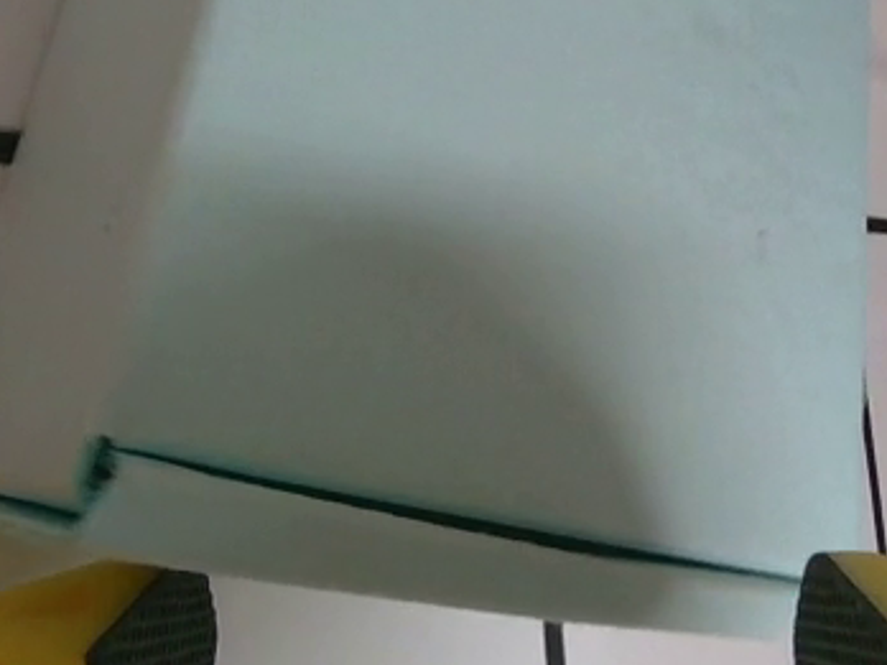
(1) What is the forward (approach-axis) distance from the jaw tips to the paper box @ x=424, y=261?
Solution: 0.006 m
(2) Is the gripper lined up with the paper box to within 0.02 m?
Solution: no
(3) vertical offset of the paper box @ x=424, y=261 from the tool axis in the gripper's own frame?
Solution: up 0.032 m
